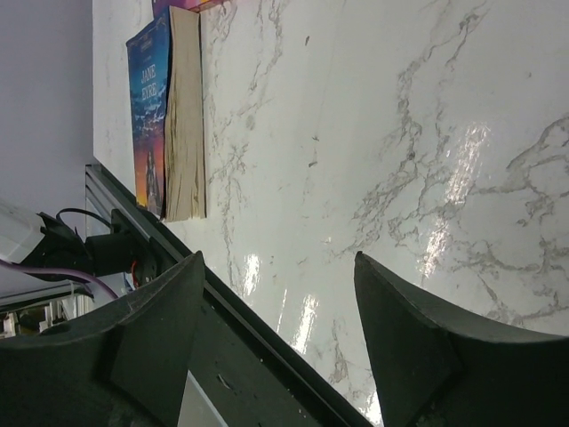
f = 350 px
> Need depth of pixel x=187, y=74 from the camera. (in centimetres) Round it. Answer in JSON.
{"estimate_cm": 35}
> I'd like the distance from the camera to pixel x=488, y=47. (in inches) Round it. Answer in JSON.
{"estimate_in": 6}
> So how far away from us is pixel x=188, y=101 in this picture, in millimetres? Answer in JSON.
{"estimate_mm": 351}
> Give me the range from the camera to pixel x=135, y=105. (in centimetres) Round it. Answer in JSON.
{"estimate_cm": 43}
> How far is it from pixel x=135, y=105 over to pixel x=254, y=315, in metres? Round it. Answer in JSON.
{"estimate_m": 0.30}
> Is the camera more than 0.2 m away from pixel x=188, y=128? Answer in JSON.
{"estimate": true}
